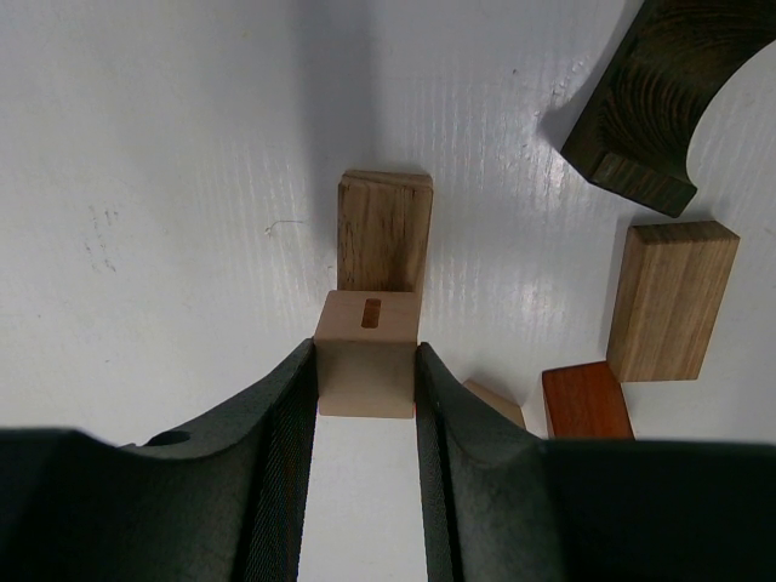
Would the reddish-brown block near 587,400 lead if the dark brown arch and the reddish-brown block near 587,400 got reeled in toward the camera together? no
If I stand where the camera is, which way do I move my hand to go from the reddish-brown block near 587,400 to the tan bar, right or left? left
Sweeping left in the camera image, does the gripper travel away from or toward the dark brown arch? away from
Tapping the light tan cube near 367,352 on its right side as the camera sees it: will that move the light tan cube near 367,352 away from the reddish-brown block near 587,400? yes
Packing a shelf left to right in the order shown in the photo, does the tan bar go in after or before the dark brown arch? before
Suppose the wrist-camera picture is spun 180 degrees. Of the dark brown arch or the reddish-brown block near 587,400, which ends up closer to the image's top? the reddish-brown block
